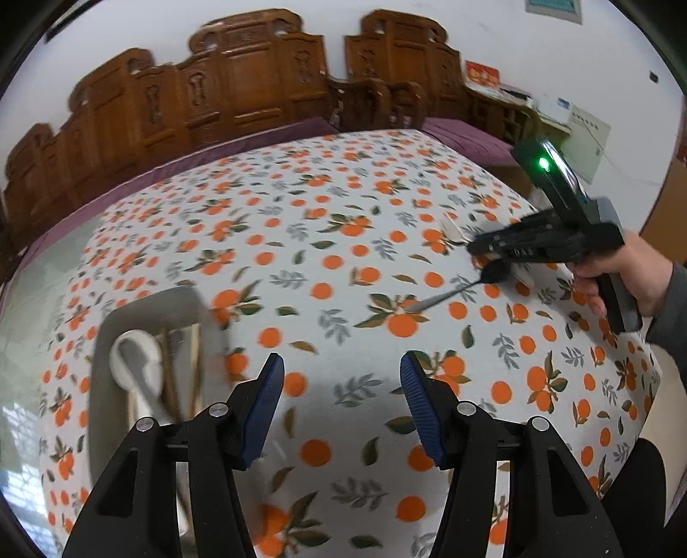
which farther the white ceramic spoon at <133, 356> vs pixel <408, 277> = pixel <408, 277>
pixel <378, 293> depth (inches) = 9.9
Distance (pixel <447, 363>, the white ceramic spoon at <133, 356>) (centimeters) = 27.9
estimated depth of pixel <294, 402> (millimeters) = 187
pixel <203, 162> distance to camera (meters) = 0.803
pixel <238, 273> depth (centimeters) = 27.3
